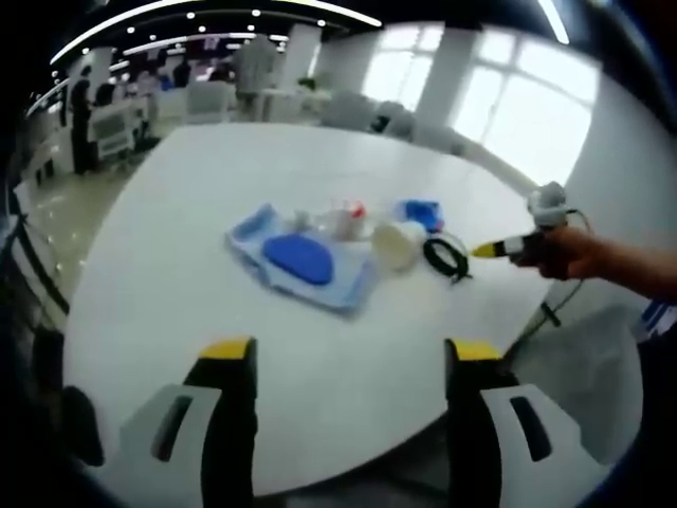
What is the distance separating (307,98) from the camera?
2.662m

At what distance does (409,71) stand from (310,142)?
10.667 feet

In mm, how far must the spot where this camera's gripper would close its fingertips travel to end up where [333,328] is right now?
134

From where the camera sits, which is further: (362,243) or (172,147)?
(172,147)

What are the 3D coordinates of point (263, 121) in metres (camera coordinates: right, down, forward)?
(-1.112, -1.692, 2.507)

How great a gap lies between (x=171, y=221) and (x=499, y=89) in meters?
3.024

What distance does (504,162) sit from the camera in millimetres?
1901

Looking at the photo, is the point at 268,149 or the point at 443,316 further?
the point at 268,149

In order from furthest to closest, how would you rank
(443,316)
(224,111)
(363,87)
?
(363,87) → (224,111) → (443,316)

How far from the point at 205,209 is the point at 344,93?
2329 mm

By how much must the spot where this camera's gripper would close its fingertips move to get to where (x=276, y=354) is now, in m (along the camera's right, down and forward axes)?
(-0.071, 0.059, 0.083)

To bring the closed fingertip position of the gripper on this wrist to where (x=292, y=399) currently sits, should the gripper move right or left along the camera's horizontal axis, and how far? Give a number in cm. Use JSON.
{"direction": "left", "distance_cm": 5.0}

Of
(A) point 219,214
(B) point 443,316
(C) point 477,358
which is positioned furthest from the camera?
(A) point 219,214

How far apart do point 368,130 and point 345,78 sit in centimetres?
288.2

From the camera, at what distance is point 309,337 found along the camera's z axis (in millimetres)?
234

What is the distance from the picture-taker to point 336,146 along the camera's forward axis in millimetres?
815

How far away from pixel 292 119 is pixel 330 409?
125.30 inches

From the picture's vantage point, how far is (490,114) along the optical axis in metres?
1.872

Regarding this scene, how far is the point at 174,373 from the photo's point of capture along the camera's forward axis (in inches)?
5.85

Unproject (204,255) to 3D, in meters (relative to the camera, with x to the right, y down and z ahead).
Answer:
(-0.202, 0.010, 0.273)

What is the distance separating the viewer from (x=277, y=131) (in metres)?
0.806

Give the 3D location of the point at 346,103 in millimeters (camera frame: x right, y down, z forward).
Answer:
(-11, -1571, 2076)

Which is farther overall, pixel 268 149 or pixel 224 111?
pixel 224 111

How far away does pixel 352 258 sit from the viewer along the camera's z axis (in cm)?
34.6

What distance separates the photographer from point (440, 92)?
7.683 ft

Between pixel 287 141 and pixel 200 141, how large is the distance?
0.320 m

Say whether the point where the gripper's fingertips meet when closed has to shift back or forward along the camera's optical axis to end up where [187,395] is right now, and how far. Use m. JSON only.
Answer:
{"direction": "back", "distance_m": 0.071}
